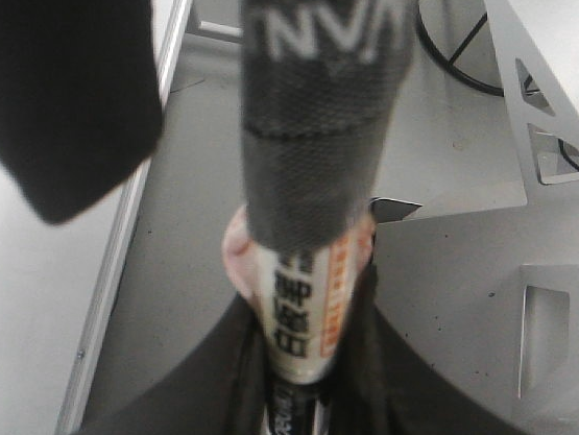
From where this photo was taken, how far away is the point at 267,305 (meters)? 0.090
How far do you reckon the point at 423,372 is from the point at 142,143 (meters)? 0.058
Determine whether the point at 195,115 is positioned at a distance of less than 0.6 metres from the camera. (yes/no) No
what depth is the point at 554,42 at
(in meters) 0.383
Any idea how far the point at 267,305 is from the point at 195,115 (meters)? 1.126
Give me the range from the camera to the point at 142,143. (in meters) 0.082
